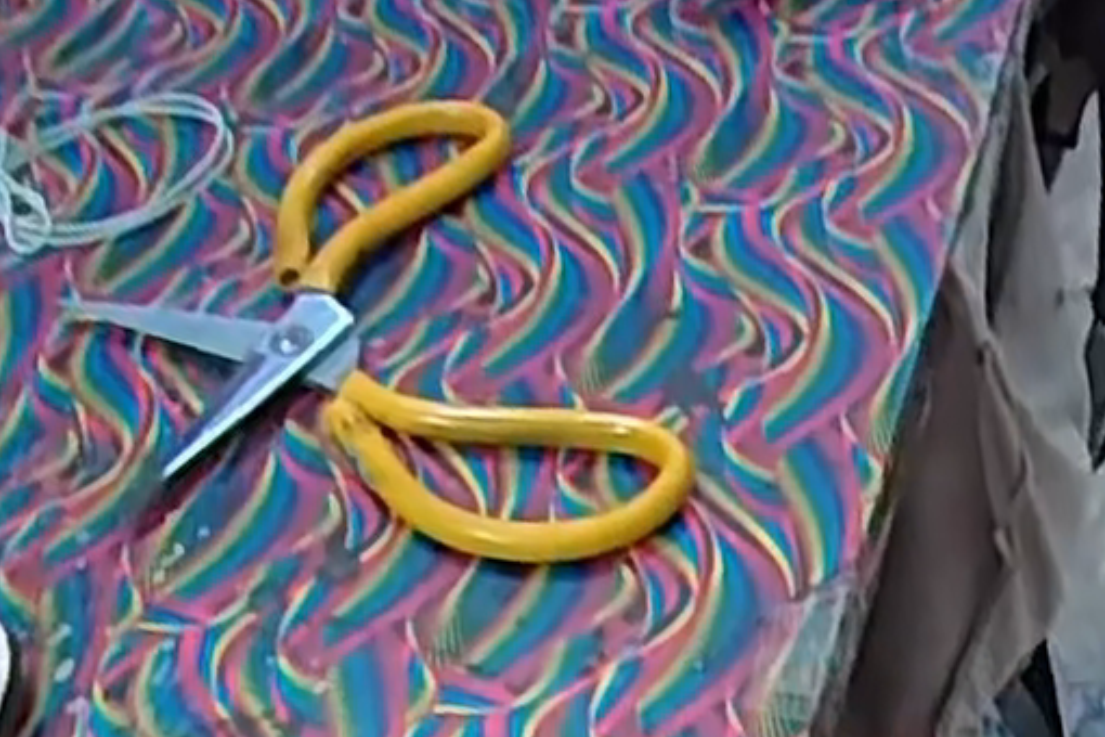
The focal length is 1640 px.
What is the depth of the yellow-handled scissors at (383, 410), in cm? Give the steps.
Edge pixels: (354, 122), (620, 552)
Actual size across the line of sight ≈ 14.2 cm
Size in the image = √((620 − 354)² + (552 − 122)²) = 506 px
Depth = focal length × actual size / size in the image = 1640 × 14.2 / 506 = 46.0 cm
